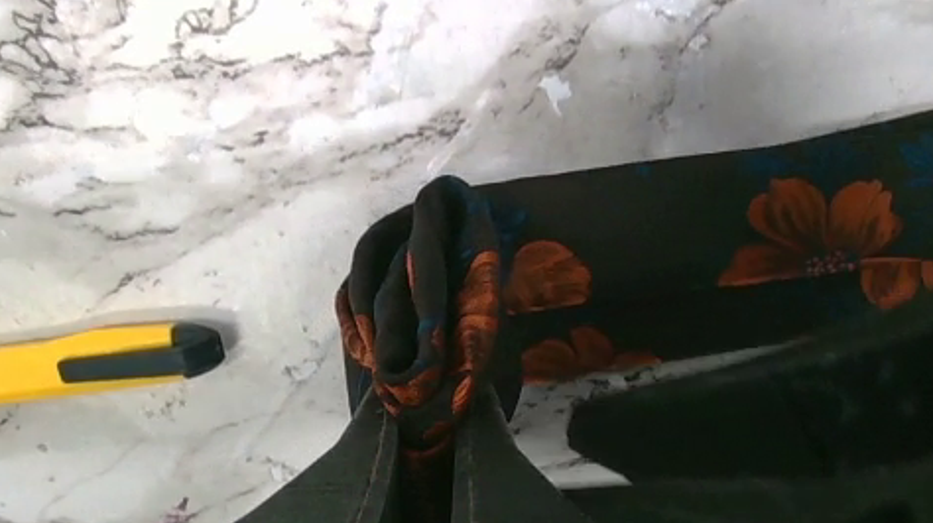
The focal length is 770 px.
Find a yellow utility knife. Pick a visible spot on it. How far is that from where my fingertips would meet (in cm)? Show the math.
Where the fingertips would meet: pixel (437, 400), depth ~ 14.9 cm
Yellow utility knife: pixel (144, 352), depth ~ 18.6 cm
Forward = object depth - fingertip depth = 18.6 - 14.9 = 3.7 cm
Right of the fingertips ~ -7.3 cm
Down from the fingertips ~ -0.7 cm
Total distance = sqrt(forward**2 + right**2 + down**2) = sqrt(3.7**2 + (-7.3)**2 + (-0.7)**2) = 8.2 cm
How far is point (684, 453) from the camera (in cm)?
16.5
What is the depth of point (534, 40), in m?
0.180
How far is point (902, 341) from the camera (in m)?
0.130
